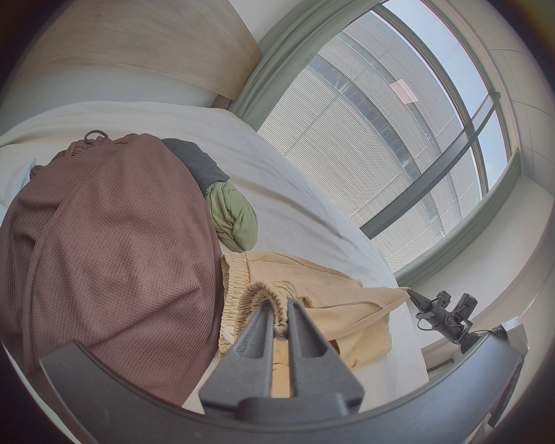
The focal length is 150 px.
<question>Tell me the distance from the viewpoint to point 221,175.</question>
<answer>About 26.3 centimeters.</answer>
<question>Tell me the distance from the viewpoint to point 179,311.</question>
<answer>About 10.8 centimeters.</answer>
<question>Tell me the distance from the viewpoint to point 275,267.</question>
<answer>About 22.3 centimeters.</answer>
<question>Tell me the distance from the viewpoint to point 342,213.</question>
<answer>About 111.4 centimeters.</answer>
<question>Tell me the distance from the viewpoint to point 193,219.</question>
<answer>About 17.3 centimeters.</answer>
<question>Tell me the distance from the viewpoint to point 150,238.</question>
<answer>About 11.2 centimeters.</answer>
